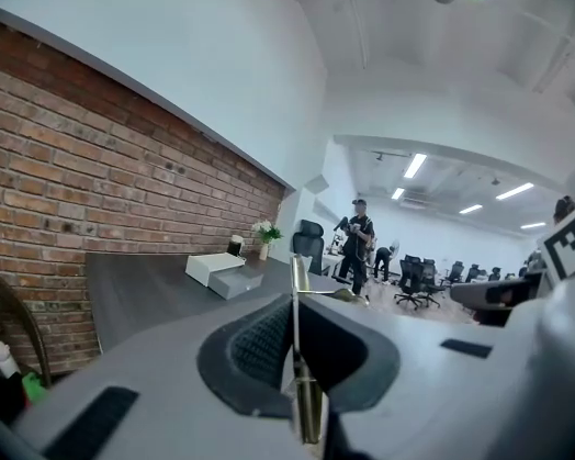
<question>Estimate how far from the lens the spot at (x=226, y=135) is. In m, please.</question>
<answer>0.743 metres</answer>
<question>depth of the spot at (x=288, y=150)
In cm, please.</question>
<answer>127.5 centimetres</answer>
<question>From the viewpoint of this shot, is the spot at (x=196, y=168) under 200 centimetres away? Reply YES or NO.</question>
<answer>YES</answer>
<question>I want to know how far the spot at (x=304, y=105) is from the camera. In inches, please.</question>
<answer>51.4 inches</answer>
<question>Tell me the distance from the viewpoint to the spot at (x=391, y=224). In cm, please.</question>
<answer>492.7 centimetres</answer>
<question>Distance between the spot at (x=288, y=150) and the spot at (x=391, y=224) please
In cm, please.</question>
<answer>501.8 centimetres</answer>
